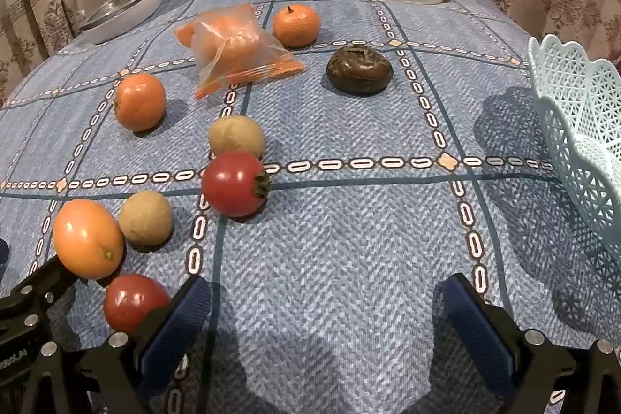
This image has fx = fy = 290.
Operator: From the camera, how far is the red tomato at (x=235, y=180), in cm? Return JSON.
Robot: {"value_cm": 11.4}
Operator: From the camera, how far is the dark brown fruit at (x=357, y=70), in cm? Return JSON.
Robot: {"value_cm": 16.6}
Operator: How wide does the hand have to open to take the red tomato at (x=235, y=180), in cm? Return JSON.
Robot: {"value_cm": 2.8}
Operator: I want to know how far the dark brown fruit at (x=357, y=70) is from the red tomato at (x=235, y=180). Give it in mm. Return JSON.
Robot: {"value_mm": 105}
